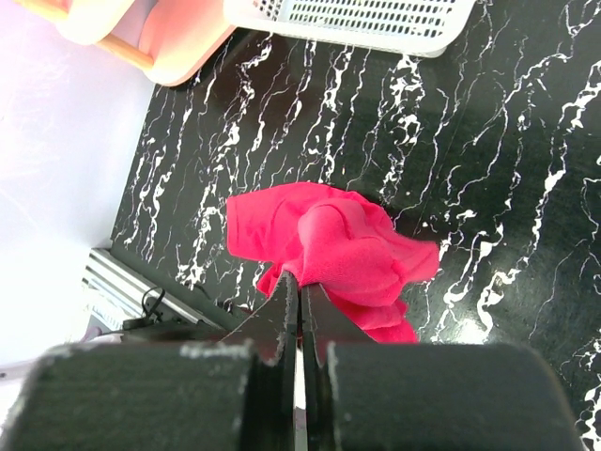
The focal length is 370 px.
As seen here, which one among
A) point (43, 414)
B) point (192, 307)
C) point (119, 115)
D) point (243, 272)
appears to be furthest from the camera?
point (119, 115)

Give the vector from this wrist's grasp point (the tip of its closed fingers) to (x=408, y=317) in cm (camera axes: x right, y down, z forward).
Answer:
(14.3, 10.0, 35.0)

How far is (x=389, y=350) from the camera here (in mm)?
34

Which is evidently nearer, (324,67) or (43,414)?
(43,414)

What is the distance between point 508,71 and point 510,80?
1.1 cm

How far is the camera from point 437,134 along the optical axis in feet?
1.62

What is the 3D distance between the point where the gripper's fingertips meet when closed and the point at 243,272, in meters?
0.49

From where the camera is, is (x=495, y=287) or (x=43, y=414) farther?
(x=495, y=287)

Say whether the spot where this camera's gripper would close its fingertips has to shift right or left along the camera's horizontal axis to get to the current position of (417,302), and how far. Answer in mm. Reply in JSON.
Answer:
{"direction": "right", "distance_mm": 154}

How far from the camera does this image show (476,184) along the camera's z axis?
46.9 centimetres

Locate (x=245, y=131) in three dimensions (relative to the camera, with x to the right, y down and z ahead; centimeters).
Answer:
(-10.2, -17.0, 63.7)

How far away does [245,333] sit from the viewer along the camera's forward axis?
3.30 inches

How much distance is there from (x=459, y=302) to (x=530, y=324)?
3.19 inches

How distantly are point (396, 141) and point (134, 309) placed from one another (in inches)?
23.43

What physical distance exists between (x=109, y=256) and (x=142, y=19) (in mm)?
489

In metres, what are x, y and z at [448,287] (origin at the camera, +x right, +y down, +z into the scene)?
(0.188, 0.076, 0.478)

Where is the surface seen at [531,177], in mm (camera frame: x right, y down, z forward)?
(276, -63, 441)

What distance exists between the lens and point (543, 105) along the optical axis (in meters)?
0.44

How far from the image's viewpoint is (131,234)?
75.5 cm

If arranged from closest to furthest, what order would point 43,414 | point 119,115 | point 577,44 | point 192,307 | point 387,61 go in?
point 43,414 < point 577,44 < point 387,61 < point 192,307 < point 119,115

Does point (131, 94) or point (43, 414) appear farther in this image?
point (131, 94)

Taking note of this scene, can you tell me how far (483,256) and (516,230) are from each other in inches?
1.94

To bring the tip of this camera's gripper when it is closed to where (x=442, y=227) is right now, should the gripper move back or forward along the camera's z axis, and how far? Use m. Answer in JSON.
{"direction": "forward", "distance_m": 0.335}

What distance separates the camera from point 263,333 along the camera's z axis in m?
0.08

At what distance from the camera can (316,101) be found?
0.58 m

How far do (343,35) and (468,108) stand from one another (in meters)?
0.19

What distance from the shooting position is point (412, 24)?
0.51 metres
